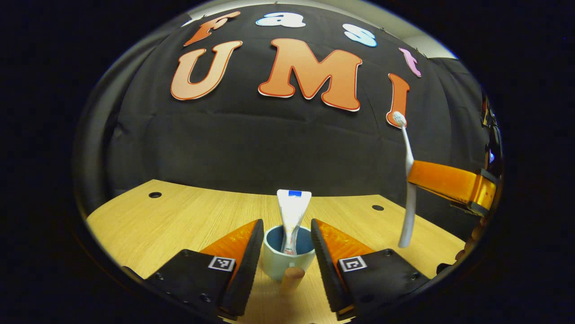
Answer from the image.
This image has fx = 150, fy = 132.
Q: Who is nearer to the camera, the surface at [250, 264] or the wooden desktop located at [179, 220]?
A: The surface at [250, 264]
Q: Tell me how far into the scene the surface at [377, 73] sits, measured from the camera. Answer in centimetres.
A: 44.1 centimetres
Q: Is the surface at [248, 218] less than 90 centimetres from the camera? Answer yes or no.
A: Yes
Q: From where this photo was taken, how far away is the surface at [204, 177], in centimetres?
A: 50.3 centimetres
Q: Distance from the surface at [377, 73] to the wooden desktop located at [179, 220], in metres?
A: 0.996 metres
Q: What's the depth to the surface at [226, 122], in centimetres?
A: 44.6 centimetres
